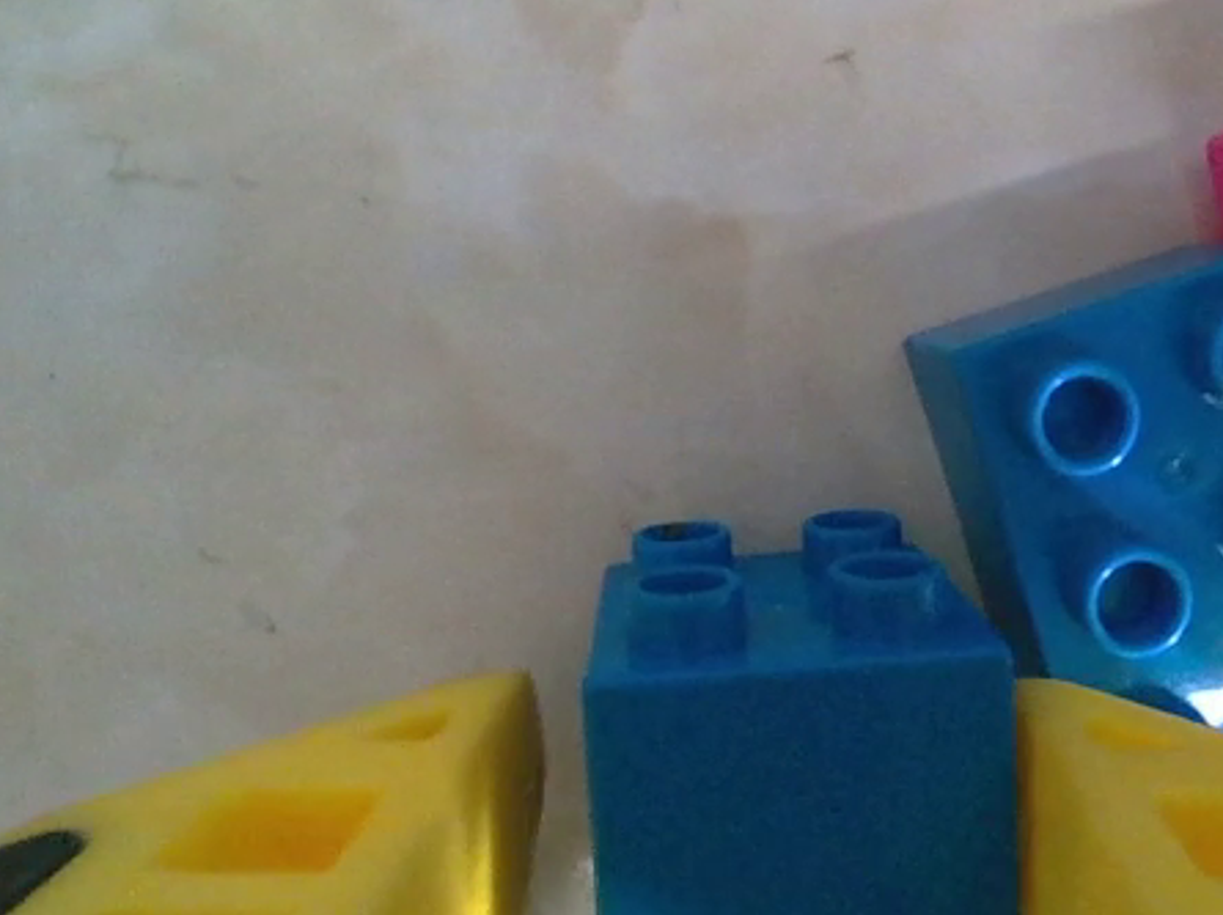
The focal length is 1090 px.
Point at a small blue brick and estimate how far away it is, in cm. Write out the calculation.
Location: (798, 822)
Endpoints: (587, 752), (1015, 747)
Span in pixels = sqrt((1015 - 587)**2 + (752 - 747)**2) = 428 px
Physical span ~ 3.2 cm
Depth = focal length * physical span / span in pixels = 1090 * 3.2 / 428 = 8.1 cm
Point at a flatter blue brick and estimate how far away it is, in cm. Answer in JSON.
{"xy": [1172, 523], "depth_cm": 9.1}
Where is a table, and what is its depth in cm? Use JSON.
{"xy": [309, 218], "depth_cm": 10.3}
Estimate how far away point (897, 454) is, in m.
0.109
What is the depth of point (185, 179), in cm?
10.2
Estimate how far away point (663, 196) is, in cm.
10.6
